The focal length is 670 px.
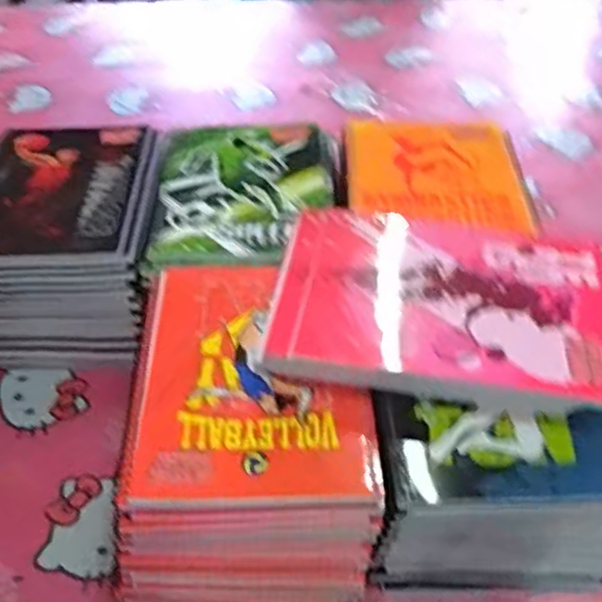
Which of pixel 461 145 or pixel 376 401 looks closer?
pixel 376 401

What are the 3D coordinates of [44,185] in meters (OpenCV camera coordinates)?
(-0.231, -0.105, 0.595)

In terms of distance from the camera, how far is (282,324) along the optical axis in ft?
1.468

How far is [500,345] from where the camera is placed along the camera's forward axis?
42.3 centimetres

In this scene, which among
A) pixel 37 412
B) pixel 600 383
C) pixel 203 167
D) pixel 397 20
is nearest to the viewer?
pixel 600 383

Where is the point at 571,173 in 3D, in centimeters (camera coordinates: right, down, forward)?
(32.5, -15.4, 82.2)

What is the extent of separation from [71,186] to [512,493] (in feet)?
1.440

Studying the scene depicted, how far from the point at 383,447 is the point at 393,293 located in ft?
0.338

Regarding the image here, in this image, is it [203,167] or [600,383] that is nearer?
[600,383]

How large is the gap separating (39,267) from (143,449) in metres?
0.207

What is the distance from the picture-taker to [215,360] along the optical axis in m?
0.458

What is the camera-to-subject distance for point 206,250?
1.785ft

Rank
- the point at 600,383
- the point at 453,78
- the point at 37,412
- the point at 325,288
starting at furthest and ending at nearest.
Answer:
1. the point at 453,78
2. the point at 37,412
3. the point at 325,288
4. the point at 600,383

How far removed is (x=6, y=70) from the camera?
1.003 m

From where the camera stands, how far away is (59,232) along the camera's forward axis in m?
0.543

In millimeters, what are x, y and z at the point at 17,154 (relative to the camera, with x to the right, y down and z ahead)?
(-273, -141, 633)

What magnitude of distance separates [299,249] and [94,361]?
223 mm

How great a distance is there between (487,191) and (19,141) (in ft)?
1.446

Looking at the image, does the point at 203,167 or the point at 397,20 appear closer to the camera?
the point at 203,167

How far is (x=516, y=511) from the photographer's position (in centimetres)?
39.1

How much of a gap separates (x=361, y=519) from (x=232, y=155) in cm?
37.1

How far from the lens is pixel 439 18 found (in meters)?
1.152

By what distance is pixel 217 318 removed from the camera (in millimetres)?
484
